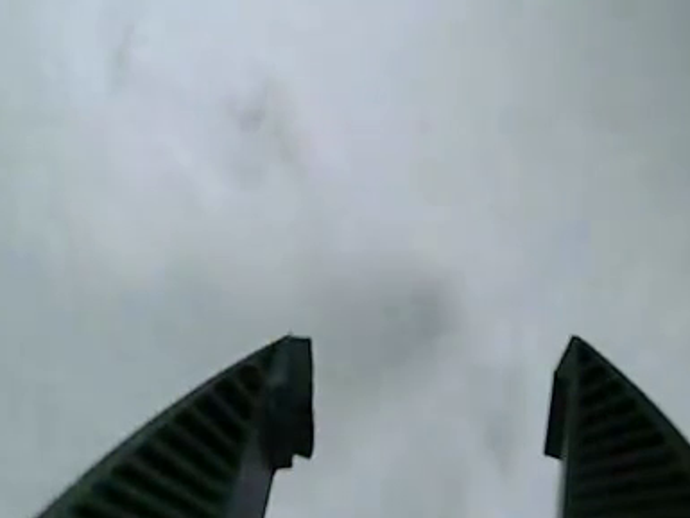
Please tell me the depth of the white table near x=47, y=88 as seen from the camera. Use a full sentence. Answer: In this image, the depth of the white table near x=47, y=88 is roughly 164 mm.
Could you estimate how far the bare bench near x=316, y=51 is from the camera? Use a full sentence. Answer: From where the picture was taken, the bare bench near x=316, y=51 is about 159 mm away.
How much distance separates the camera from pixel x=388, y=18? Use a full sentence. Answer: The z-distance from the camera to pixel x=388, y=18 is 158 mm.
What is the depth value of pixel x=38, y=169? Use a full sentence. Answer: The camera is separated from pixel x=38, y=169 by 163 mm.
Is it more than 290 mm from the camera to pixel x=58, y=461? Answer: No.
More than 190 mm between the camera and pixel x=275, y=495? Answer: No.
